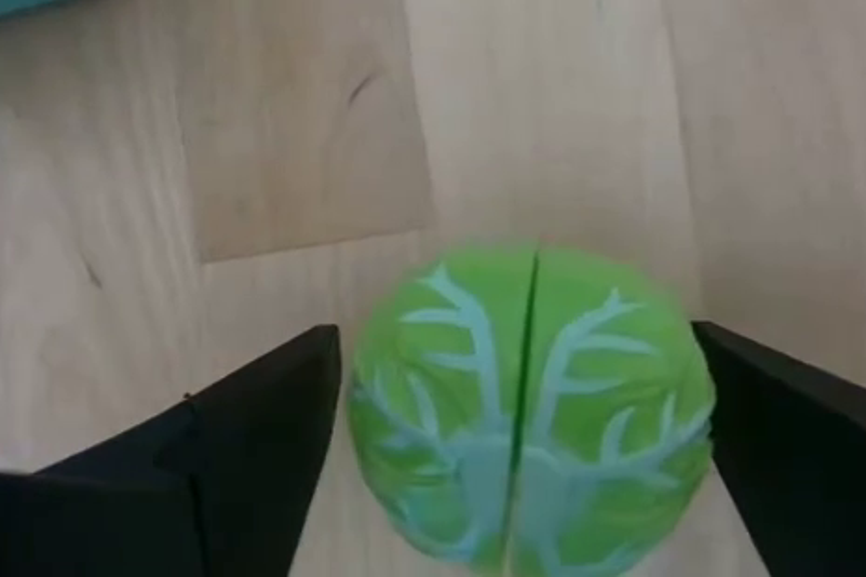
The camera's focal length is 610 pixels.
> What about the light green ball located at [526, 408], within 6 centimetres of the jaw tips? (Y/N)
Y.
